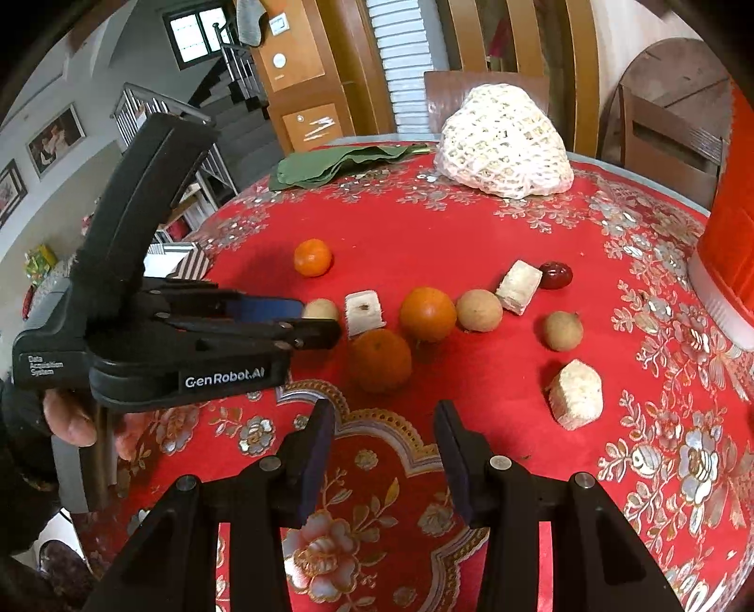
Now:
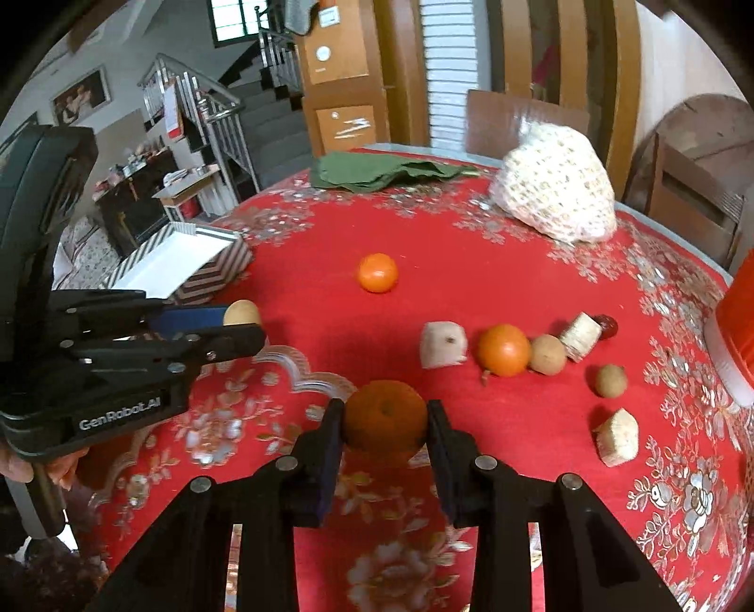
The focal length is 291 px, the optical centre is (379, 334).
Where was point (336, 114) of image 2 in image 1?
[301, 117]
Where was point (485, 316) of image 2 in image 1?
[421, 281]
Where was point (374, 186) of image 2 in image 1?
[324, 179]
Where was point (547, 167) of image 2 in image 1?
[483, 126]
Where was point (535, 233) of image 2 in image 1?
[482, 194]
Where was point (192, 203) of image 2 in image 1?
[179, 224]
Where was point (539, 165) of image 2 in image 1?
[475, 126]
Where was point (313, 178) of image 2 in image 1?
[272, 182]
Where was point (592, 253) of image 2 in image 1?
[547, 206]
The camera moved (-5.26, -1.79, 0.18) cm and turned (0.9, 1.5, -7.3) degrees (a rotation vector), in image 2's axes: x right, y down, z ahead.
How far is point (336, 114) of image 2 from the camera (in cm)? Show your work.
Same point in image 1: (301, 117)
Lens distortion: too large to triangulate
Depth by eye ≈ 88.7 cm
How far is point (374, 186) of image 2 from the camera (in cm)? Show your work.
Same point in image 1: (324, 179)
Lens distortion: too large to triangulate
Depth by eye ≈ 37.1 cm
